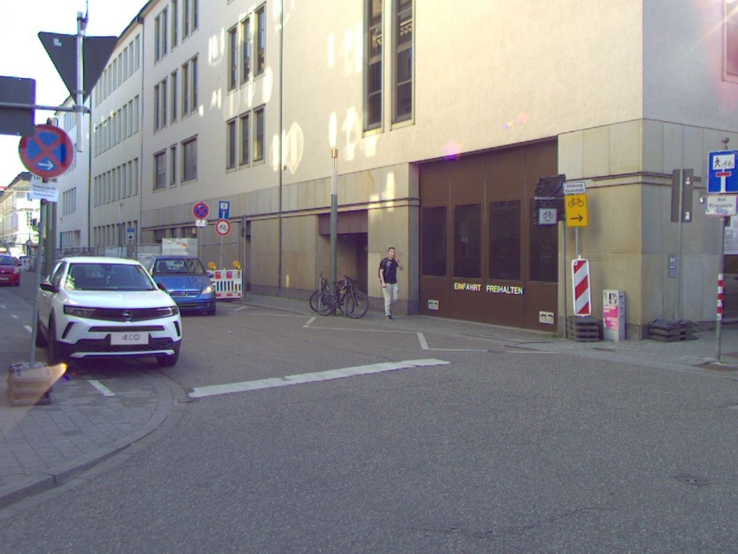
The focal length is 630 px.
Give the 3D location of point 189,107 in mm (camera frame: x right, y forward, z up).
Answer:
(-9272, 31276, 8378)

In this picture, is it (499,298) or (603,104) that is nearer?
(603,104)

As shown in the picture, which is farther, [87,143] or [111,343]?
[87,143]

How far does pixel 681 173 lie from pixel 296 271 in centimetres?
1351

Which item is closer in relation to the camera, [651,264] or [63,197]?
[651,264]

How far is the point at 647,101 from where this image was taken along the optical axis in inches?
492

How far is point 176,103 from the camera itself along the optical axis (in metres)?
32.8

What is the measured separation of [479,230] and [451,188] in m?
1.53

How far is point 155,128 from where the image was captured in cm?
3581

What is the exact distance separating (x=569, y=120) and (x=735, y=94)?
3593 millimetres

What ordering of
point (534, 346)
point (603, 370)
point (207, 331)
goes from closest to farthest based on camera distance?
point (603, 370) → point (534, 346) → point (207, 331)

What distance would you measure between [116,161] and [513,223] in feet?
124

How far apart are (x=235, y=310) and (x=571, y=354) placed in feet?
30.1

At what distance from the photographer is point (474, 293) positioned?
16.4m

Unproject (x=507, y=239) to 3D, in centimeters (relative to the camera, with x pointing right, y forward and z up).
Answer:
(281, 1340, 75)

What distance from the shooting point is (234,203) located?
26871mm

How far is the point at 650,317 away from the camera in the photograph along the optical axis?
12542 millimetres

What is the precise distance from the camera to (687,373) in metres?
8.47

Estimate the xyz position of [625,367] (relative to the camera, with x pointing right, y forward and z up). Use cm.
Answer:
(336, 895, -113)

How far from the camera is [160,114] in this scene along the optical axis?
116ft

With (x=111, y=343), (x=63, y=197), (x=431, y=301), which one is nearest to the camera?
(x=111, y=343)

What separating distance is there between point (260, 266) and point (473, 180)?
1119 centimetres

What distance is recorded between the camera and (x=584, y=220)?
13116 mm
